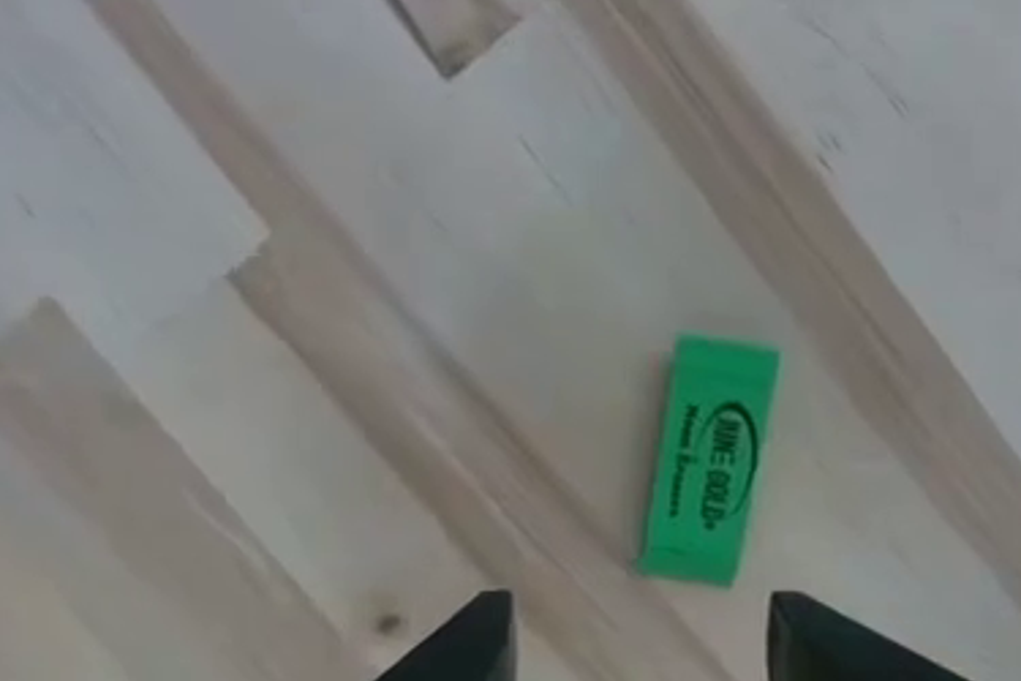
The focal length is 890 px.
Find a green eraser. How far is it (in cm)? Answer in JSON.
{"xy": [706, 458], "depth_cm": 17.0}
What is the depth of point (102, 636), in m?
0.188
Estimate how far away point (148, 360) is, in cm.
17.6
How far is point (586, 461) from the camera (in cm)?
17.7
